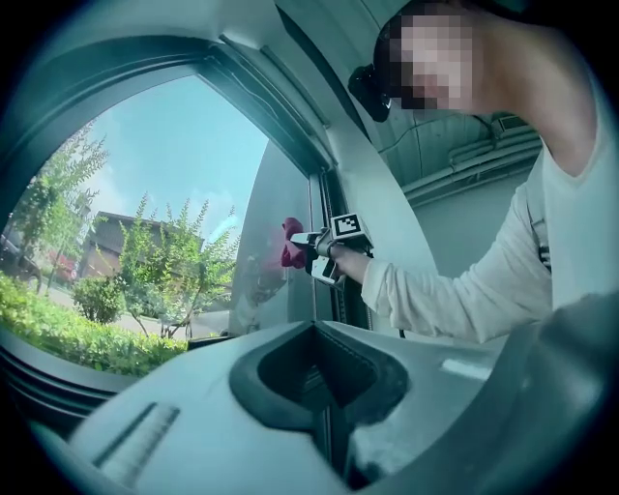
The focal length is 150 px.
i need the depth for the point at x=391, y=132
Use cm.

Estimated at 127.2 cm.

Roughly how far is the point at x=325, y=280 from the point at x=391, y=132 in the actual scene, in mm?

Somewhere around 1886 mm.

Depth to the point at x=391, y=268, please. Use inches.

About 10.5 in from the camera.

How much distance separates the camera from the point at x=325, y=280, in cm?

Estimated at 29.8 cm.

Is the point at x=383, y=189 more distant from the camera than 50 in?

nope

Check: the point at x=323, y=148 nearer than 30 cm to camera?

nope

